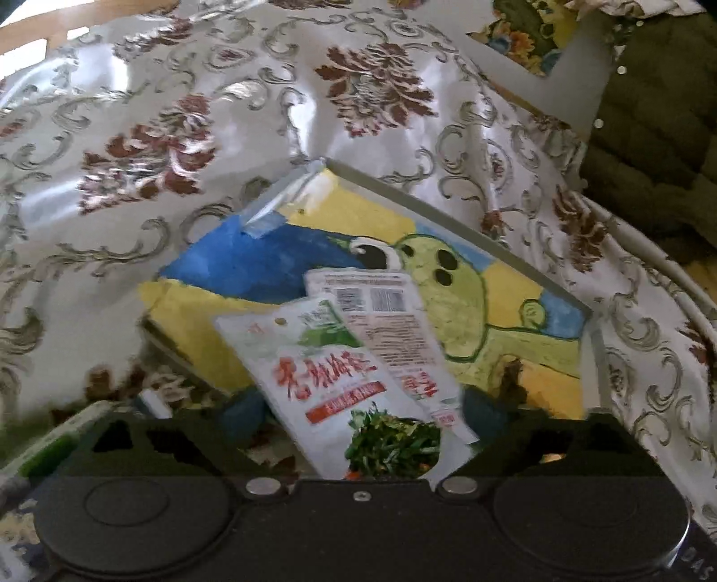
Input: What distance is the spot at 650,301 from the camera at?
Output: 31.9 cm or so.
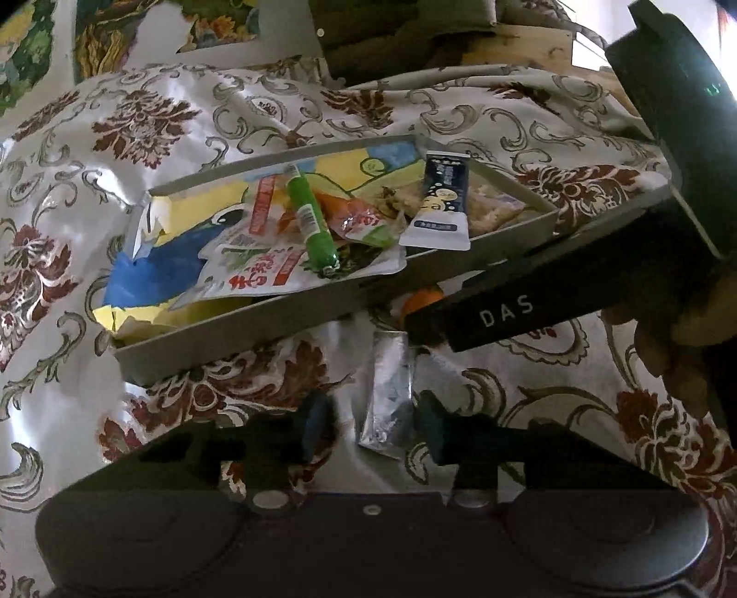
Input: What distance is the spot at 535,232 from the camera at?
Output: 25.5 cm or so.
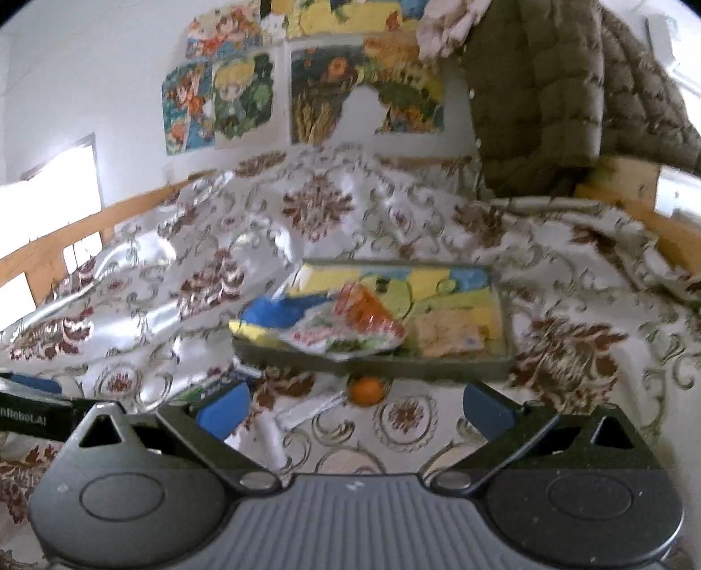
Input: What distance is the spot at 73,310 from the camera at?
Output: 46.7 cm or so.
